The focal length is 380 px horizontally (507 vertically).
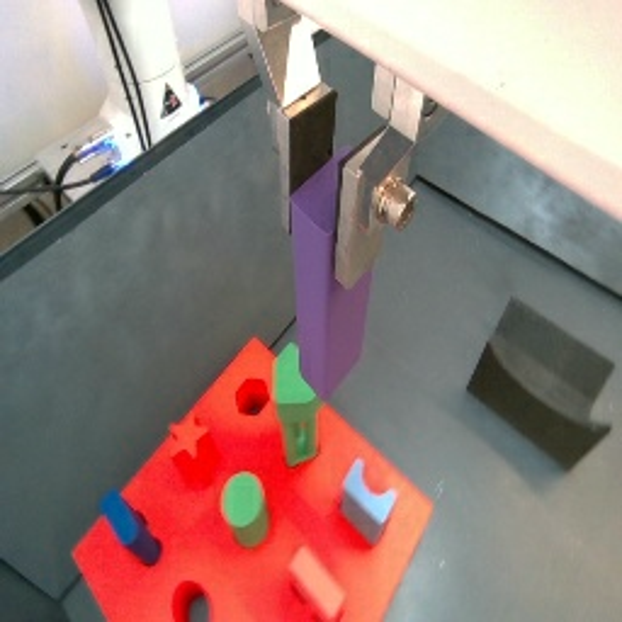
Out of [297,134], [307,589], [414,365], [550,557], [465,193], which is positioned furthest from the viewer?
[465,193]

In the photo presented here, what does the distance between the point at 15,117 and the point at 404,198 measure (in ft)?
2.88

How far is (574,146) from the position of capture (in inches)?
2.29

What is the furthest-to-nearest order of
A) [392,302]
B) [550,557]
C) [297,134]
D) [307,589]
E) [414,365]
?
[392,302] > [414,365] > [550,557] > [307,589] > [297,134]

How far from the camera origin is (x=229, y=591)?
12.47 inches

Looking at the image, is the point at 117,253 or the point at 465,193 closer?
the point at 117,253

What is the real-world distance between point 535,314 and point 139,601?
47.9 centimetres

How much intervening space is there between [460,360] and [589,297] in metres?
0.21

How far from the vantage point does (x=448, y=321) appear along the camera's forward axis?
1.651 ft

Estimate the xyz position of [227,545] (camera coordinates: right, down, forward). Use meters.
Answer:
(-0.068, 0.154, 0.334)

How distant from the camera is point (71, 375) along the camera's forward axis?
1.201 feet

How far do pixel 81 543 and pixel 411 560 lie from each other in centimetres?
30.8

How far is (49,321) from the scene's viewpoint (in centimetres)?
35.6

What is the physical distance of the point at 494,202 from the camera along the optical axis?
581 millimetres

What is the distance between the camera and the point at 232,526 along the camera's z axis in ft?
0.97

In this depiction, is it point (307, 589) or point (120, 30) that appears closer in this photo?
point (307, 589)

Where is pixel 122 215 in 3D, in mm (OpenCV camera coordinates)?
(-188, -77, 393)

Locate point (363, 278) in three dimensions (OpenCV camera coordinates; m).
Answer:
(0.028, -0.012, 0.179)

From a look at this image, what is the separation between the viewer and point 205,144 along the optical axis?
1.448ft

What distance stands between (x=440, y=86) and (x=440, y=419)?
410mm

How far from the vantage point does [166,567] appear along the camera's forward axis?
0.33m

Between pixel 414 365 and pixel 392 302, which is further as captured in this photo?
pixel 392 302

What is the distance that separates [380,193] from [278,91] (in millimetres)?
46
